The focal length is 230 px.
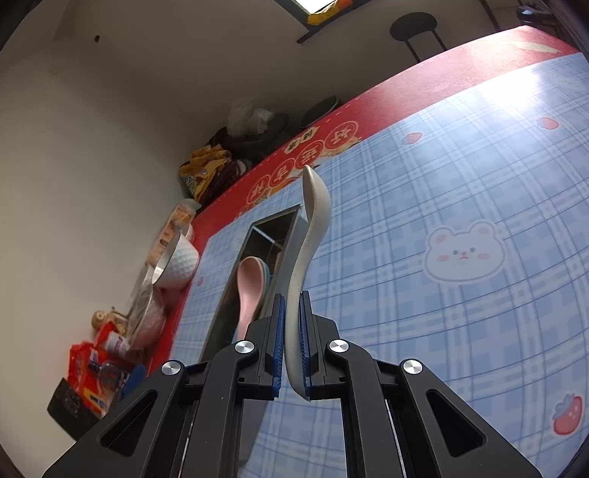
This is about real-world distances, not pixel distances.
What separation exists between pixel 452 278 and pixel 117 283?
0.93m

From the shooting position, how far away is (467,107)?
0.644ft

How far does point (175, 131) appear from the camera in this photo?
3.561 ft

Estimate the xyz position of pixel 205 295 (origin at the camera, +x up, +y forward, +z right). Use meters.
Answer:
(-0.105, 0.404, -0.166)

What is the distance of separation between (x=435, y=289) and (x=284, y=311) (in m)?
0.11

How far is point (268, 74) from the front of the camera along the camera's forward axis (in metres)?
0.98

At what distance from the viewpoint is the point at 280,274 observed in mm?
218

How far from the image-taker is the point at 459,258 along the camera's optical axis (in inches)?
5.53

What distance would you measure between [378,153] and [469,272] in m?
0.20

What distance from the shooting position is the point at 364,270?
19.9 cm

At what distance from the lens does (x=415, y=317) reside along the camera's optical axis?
14.3 centimetres

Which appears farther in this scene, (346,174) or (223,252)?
(223,252)

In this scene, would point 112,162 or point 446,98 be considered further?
point 112,162

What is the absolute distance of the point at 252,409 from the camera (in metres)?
0.17

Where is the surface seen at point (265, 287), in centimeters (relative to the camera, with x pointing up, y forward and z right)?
(-5.0, 24.0, -3.0)

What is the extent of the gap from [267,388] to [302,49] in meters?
1.25

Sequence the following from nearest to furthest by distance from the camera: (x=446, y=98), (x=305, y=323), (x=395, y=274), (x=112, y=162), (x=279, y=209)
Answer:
1. (x=305, y=323)
2. (x=395, y=274)
3. (x=446, y=98)
4. (x=279, y=209)
5. (x=112, y=162)

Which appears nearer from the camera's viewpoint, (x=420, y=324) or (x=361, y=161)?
(x=420, y=324)

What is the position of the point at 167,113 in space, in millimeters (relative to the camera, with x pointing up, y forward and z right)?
(736, 1074, -727)

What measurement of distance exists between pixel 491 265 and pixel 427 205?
8.3 centimetres

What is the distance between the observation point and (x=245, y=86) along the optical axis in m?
1.04

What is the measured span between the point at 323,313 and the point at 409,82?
416mm

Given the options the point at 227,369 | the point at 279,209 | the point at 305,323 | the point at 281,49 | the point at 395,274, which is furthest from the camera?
the point at 281,49
